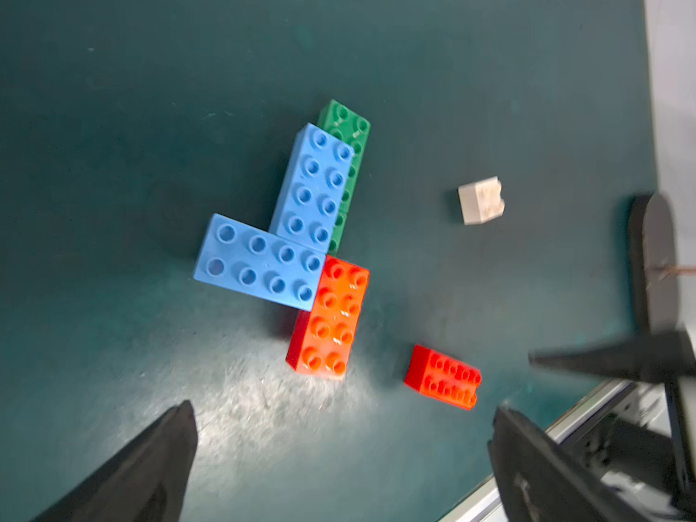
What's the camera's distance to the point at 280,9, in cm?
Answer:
About 20.1 centimeters.
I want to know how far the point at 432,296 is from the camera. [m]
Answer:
About 0.271 meters.
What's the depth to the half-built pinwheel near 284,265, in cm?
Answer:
About 16.4 centimeters.
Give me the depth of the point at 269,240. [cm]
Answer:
About 16.0 centimeters.
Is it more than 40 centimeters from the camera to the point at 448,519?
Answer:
No.
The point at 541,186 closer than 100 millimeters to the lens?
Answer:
No.
